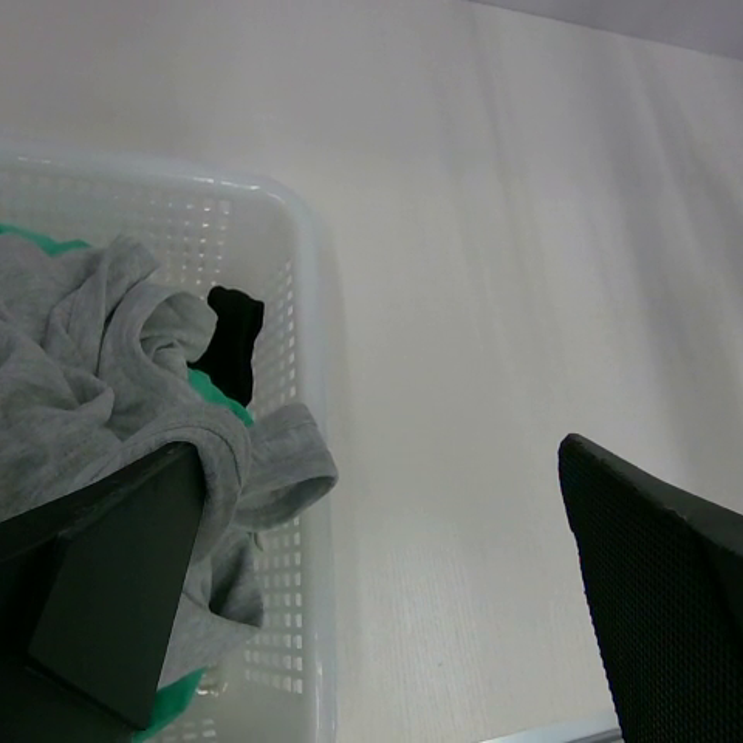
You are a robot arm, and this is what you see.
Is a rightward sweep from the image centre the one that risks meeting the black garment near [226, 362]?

no

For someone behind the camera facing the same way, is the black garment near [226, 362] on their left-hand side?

yes

